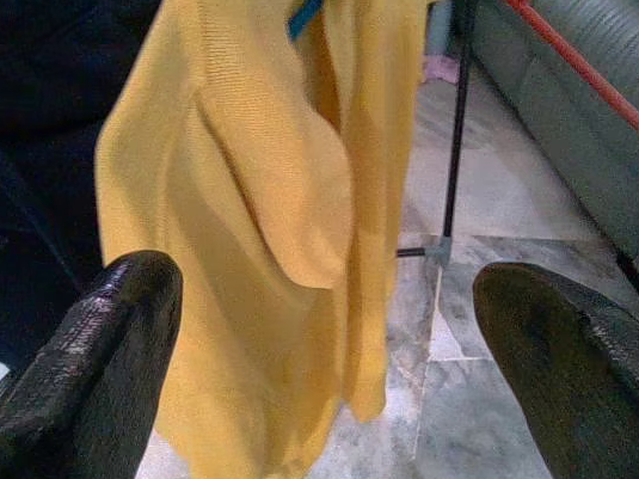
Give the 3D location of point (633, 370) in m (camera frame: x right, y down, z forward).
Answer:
(0.040, 0.017, 0.063)

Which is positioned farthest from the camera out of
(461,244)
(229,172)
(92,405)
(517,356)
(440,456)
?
(461,244)

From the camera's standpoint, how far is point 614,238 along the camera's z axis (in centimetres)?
108.3

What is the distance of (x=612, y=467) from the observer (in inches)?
2.59

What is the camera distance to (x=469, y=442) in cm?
77.8

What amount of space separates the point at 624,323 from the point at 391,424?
2.562 feet

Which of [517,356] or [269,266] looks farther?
[269,266]

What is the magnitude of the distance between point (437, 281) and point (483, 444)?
0.316 meters

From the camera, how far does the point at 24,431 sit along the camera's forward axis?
5.4 centimetres

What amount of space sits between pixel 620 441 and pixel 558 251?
1083 millimetres

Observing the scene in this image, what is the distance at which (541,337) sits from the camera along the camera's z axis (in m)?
0.082

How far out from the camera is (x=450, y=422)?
2.619 ft

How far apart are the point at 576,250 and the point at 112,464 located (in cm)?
113.5

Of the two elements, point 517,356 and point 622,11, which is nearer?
point 517,356

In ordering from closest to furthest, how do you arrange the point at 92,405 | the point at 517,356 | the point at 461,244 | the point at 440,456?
the point at 92,405 → the point at 517,356 → the point at 440,456 → the point at 461,244

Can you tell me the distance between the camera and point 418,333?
898 mm

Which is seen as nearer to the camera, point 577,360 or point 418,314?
point 577,360

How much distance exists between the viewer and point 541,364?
0.081 metres

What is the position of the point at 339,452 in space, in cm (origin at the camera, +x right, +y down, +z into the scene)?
(3.2, 33.6, 75.9)

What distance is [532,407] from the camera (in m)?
0.084

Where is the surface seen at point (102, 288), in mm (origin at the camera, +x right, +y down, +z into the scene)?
(-35, 8, 76)

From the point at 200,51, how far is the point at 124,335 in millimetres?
109

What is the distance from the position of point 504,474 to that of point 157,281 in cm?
81.6
